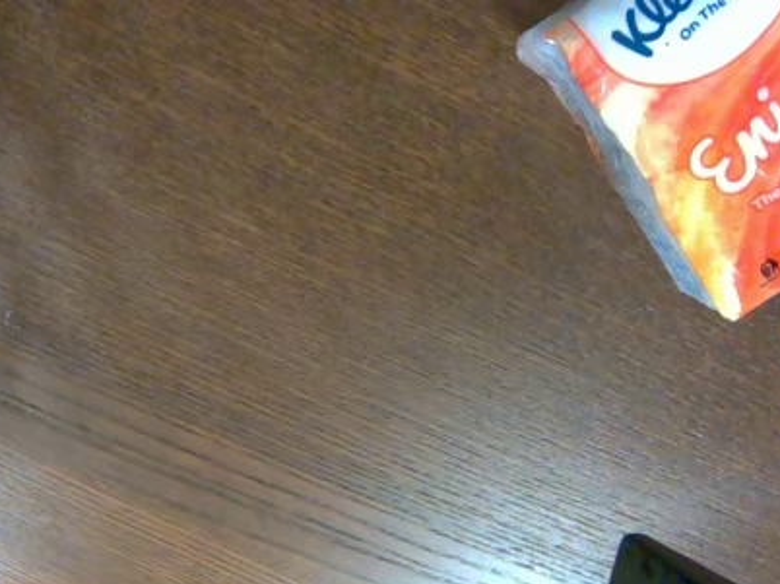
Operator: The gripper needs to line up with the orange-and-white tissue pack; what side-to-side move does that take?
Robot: Around 81 mm to the right.
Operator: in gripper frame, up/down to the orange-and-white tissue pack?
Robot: That's 63 mm up, gripper frame.
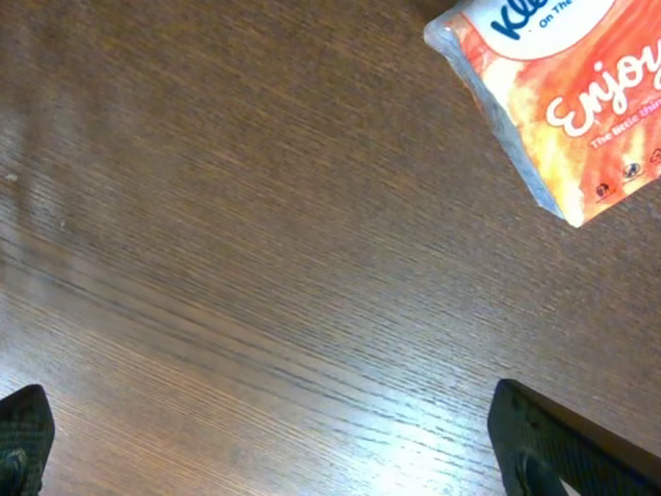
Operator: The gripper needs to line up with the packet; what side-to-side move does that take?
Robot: Around 83 mm to the right.
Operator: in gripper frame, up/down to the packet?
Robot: That's 62 mm up, gripper frame.
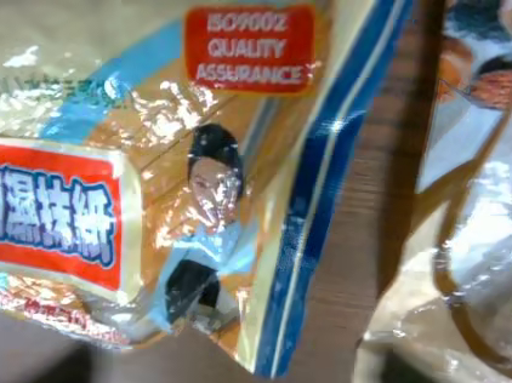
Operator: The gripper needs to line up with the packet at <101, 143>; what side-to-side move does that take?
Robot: Around 38 mm to the left.
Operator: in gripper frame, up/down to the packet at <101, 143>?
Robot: That's 44 mm up, gripper frame.
